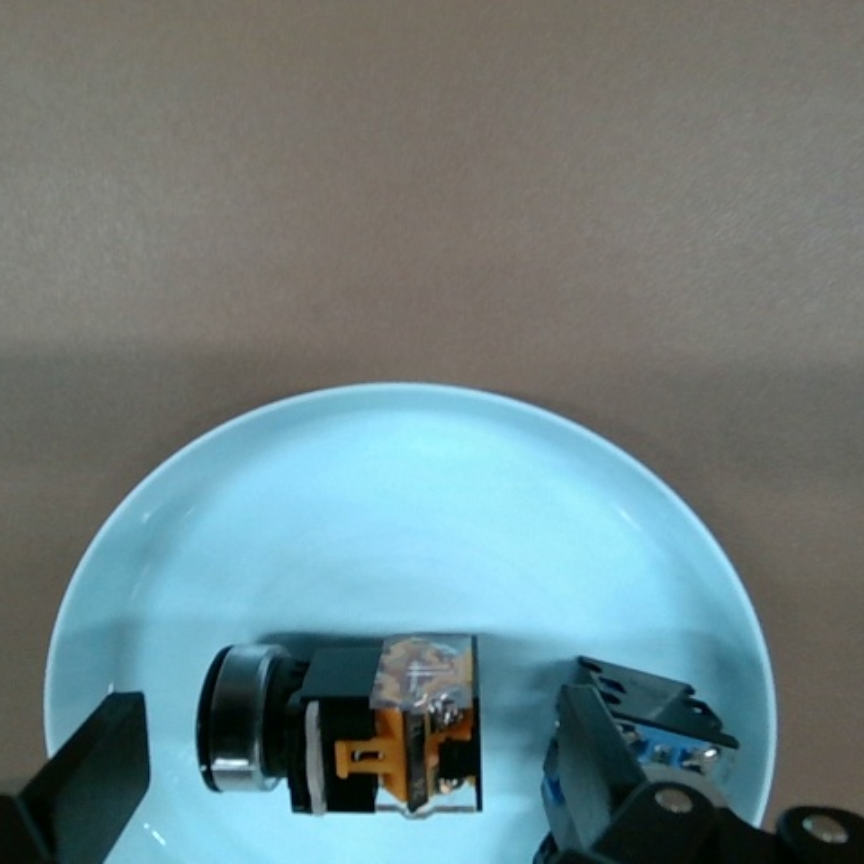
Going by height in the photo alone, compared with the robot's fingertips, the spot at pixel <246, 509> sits higher.
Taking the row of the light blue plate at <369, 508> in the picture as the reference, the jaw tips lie below it.
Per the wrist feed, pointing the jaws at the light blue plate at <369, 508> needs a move up.
